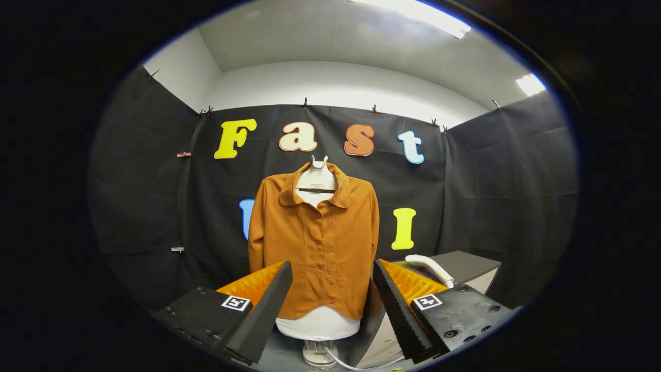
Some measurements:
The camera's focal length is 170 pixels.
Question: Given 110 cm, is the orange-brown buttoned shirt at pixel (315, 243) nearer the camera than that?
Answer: Yes

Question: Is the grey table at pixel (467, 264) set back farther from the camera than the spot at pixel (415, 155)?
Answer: No

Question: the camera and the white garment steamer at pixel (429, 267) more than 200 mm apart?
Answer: Yes

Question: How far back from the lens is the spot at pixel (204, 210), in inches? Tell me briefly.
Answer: The distance from the camera to the spot at pixel (204, 210) is 29.8 in.

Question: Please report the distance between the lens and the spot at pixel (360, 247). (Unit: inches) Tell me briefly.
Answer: The z-distance from the camera to the spot at pixel (360, 247) is 20.0 in.

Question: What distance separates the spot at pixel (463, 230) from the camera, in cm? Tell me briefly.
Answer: Relative to the camera, the spot at pixel (463, 230) sits at a depth of 91.3 cm.

